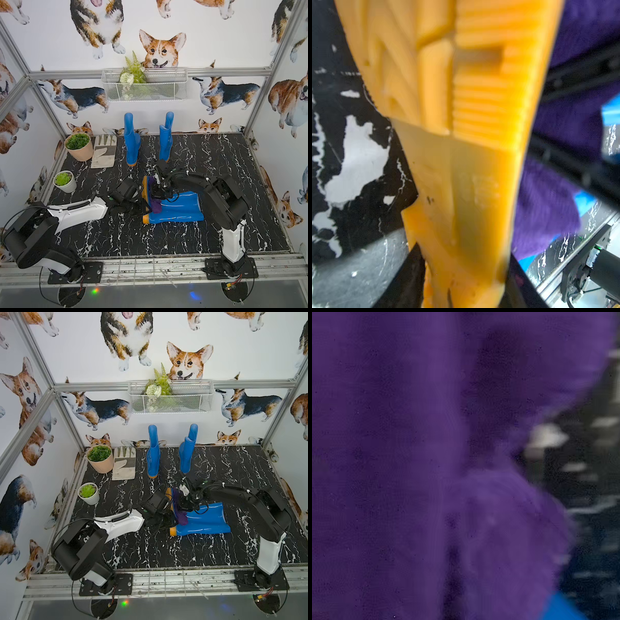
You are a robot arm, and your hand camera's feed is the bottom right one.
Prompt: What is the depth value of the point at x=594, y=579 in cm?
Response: 10.6 cm.

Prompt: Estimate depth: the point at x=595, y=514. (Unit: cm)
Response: 9.9 cm.

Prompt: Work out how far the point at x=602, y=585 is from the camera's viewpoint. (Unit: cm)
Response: 10.7 cm.

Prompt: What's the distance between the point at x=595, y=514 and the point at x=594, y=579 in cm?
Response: 1.8 cm.

